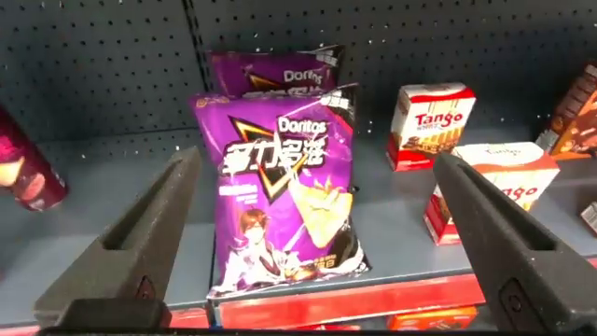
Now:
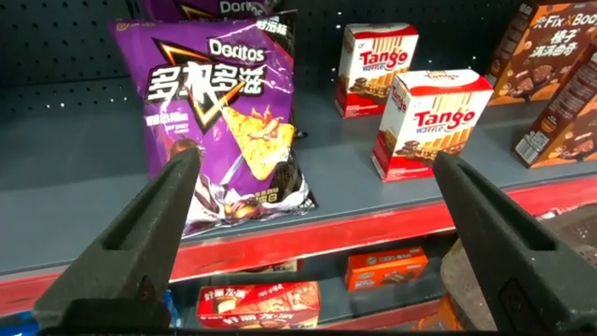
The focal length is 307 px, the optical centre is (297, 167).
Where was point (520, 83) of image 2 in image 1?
[586, 140]
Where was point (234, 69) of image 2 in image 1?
[299, 143]
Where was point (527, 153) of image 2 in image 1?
[595, 221]
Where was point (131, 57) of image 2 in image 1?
[209, 132]
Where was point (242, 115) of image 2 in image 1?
[305, 186]
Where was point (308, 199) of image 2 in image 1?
[362, 263]
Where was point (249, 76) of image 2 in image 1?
[312, 147]
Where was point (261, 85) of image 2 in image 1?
[323, 156]
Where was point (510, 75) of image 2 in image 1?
[575, 132]
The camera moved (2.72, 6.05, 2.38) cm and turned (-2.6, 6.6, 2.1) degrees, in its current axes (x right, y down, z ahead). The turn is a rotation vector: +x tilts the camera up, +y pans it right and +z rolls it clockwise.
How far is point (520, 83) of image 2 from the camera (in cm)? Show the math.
In image 1: (586, 140)
Lens distortion: small
Without the rotation = (586, 140) rotated by (2.6, -6.6, -2.1) degrees = (526, 120)
Shift in y = 120 - 83 = 37 px
Pixels from centre = 120 - 167 = -47 px
Depth = (focal length * move down - pixels from centre * move ahead) / shift = (307 * 6.05 - (-47) * 2.38) / 37 = (1857.35 - (-111.86)) / 37 = 1969.21 / 37 = 53.2 cm
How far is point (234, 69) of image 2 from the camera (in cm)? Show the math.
In image 1: (299, 143)
Lens distortion: small
Without the rotation = (299, 143) rotated by (2.6, -6.6, -2.1) degrees = (262, 129)
Shift in y = 129 - 69 = 60 px
Pixels from centre = 129 - 167 = -38 px
Depth = (focal length * move down - pixels from centre * move ahead) / shift = (307 * 6.05 - (-38) * 2.38) / 60 = (1857.35 - (-90.44)) / 60 = 1947.79 / 60 = 32.5 cm
